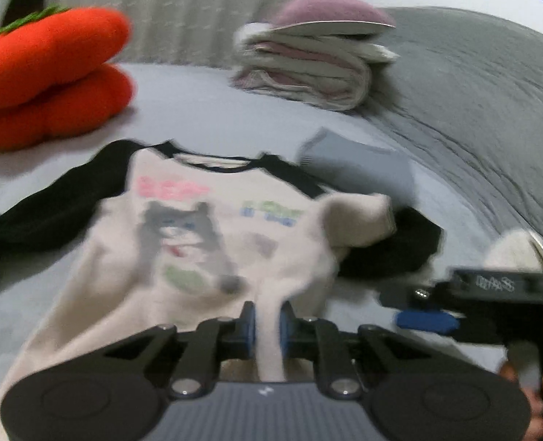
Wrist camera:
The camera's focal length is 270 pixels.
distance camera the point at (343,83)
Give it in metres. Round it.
around 0.85 m

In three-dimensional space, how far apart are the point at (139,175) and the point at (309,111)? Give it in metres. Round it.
around 0.65 m

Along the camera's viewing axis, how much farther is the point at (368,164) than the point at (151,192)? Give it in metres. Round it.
around 0.15 m

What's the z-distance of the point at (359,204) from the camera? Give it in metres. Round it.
around 0.21 m

